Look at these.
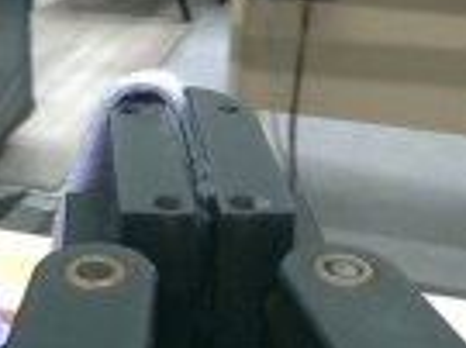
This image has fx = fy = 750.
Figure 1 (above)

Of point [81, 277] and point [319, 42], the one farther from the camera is point [319, 42].
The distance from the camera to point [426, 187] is 7 ft.
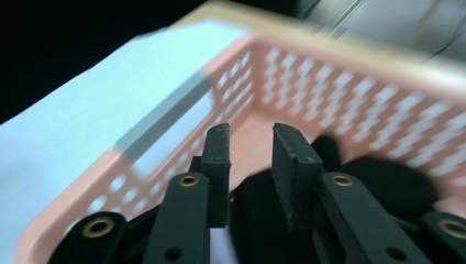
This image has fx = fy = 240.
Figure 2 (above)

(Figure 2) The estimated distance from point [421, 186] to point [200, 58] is 1 ft.
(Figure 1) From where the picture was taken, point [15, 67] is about 7 ft away.
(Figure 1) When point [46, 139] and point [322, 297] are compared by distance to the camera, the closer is point [322, 297].
